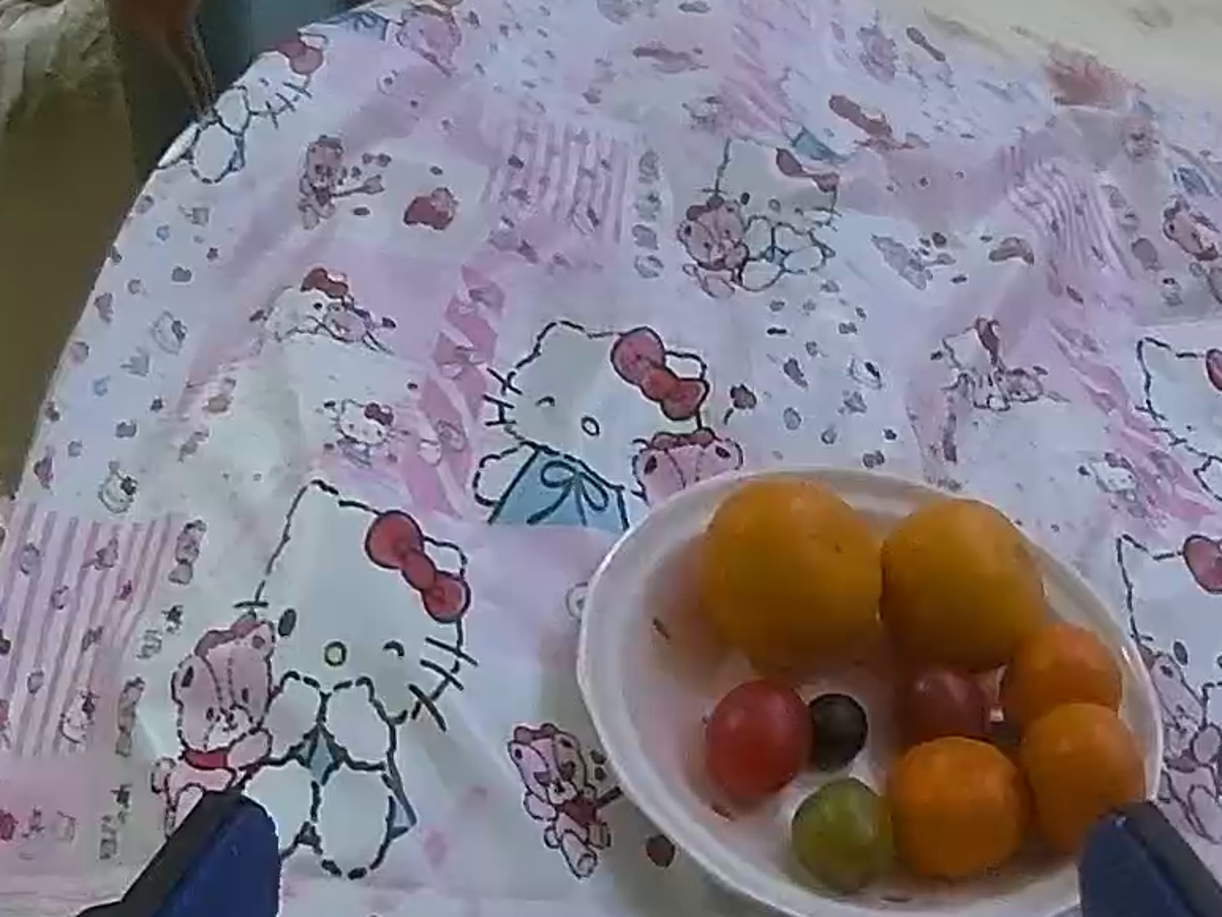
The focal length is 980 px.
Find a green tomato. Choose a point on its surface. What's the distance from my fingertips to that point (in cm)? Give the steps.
Where the fingertips would meet: pixel (674, 784), depth ≈ 13.1 cm
Green tomato: pixel (841, 835), depth ≈ 26.2 cm
Ahead = object depth − fingertip depth = 26.2 − 13.1 = 13.1 cm
Right of the fingertips ≈ 4.7 cm
Down from the fingertips ≈ 5.1 cm
Distance = √(ahead² + right² + down²) = √(13.1² + 4.7² + 5.1²) = 14.8 cm
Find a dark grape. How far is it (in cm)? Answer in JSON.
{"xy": [837, 728], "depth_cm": 30.3}
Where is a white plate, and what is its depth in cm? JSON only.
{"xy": [641, 694], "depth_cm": 30.5}
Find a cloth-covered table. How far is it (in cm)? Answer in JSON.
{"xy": [829, 274], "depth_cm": 48.1}
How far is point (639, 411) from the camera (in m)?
0.411
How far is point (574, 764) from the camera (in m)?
0.285
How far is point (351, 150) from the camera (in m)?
0.471
